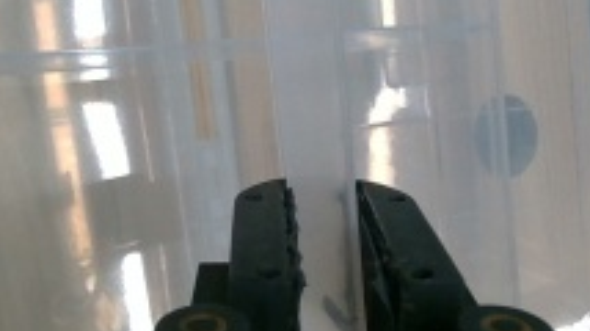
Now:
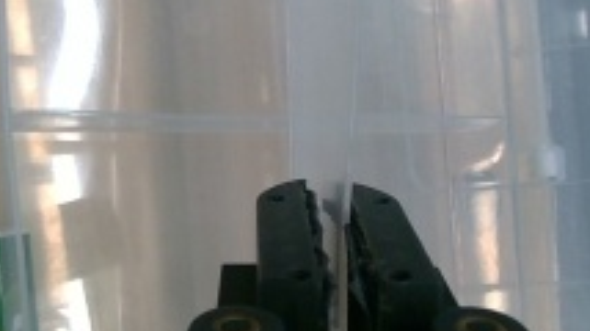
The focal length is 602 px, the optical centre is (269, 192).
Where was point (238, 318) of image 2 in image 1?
on the gripper
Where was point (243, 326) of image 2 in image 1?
on the gripper
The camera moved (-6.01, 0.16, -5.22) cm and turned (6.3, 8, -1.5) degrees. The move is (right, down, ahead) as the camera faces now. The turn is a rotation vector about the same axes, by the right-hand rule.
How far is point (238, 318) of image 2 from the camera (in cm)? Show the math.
Match in image 1: it moves with the camera, so can't triangulate
Depth ≈ 7.5 cm
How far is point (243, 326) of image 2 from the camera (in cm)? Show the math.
Match in image 1: it moves with the camera, so can't triangulate
Depth ≈ 7.5 cm
